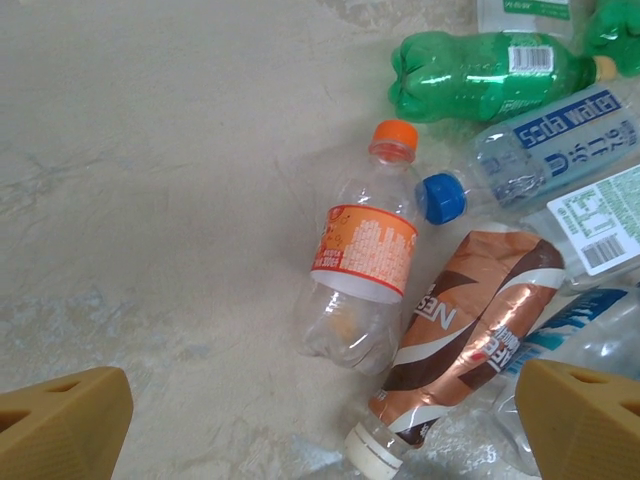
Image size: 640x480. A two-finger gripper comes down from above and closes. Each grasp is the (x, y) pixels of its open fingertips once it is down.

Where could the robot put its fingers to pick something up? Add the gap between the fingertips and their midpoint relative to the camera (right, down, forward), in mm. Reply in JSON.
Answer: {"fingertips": [[307, 221], [428, 254]], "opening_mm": 79, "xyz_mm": [33, 0, 247]}

